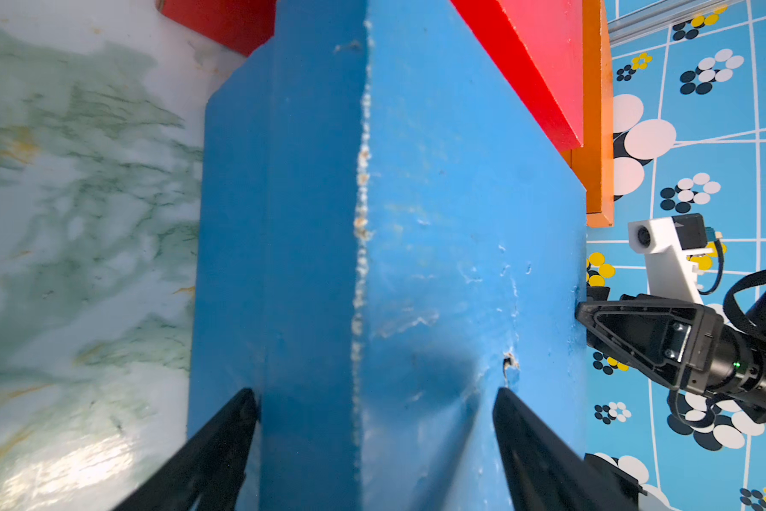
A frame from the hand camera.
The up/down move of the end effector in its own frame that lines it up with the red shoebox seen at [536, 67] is 9.7 cm up.
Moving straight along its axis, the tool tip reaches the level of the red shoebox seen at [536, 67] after 12.4 cm.
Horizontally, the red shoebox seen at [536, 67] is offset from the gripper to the right.
